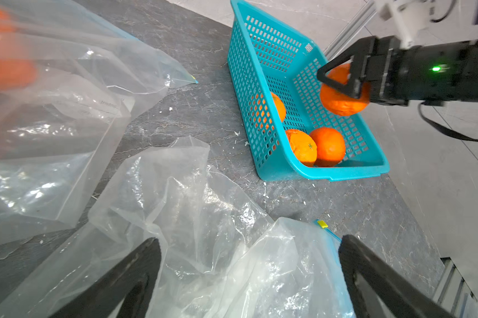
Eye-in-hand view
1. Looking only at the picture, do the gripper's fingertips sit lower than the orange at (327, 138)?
yes
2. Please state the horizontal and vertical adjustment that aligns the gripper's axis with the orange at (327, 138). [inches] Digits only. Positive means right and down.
(5.7, 2.4)
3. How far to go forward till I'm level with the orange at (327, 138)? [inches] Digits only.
10.1
